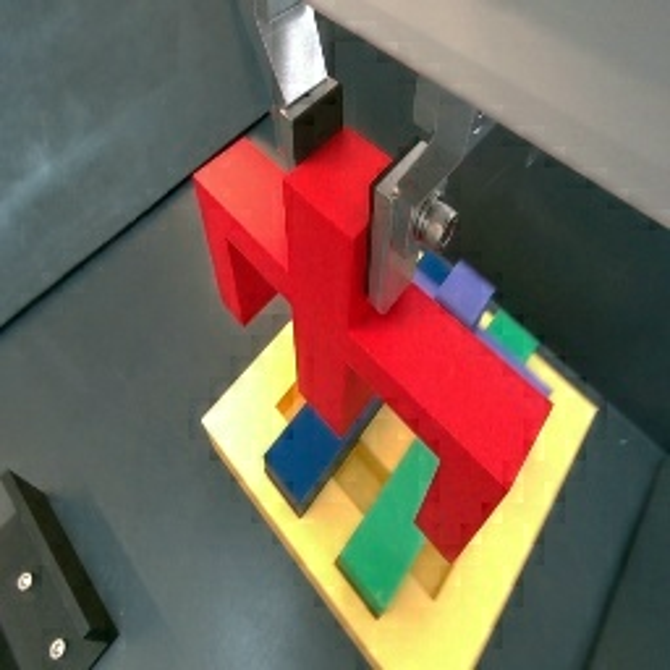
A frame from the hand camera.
* **the surface at (362, 637) range from camera:** 10.5 in
* **the surface at (53, 527) range from camera:** 12.7 in
* **the surface at (58, 495) range from camera:** 13.8 in
* **the surface at (302, 621) range from camera:** 12.5 in
* **the surface at (375, 197) range from camera:** 4.5 in
* **the surface at (168, 132) range from camera:** 19.1 in
* **the surface at (174, 482) distance from viewpoint:** 14.0 in
* **distance the surface at (375, 197) to the surface at (53, 527):** 13.6 in
